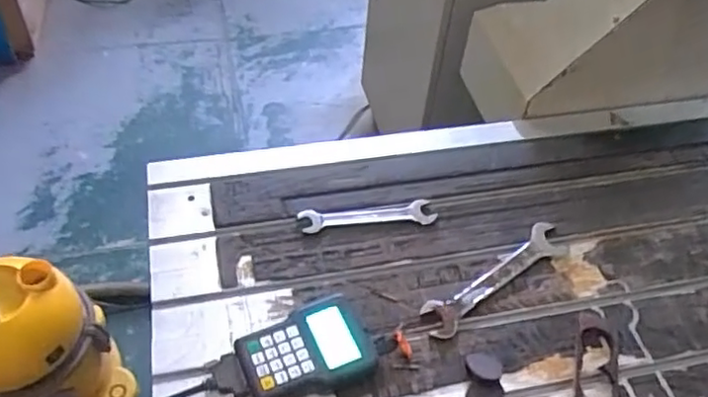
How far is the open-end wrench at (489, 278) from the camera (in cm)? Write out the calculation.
Edge pixels: (432, 337), (561, 244)
True span parallel to the image plane ≈ 21.2 cm
Span in the image = sqrt((561 - 432)^2 + (337 - 244)^2) = 159 px
Focal length ≈ 640 px
Depth = focal length * true span / span in the image = 640 * 21.2 / 159 = 85.3 cm
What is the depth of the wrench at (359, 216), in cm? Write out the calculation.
Edge pixels: (303, 227), (437, 216)
True span parallel to the image plane ≈ 19.0 cm
Span in the image = sqrt((437 - 303)^2 + (227 - 216)^2) = 134 px
Depth = focal length * true span / span in the image = 640 * 19.0 / 134 = 90.7 cm
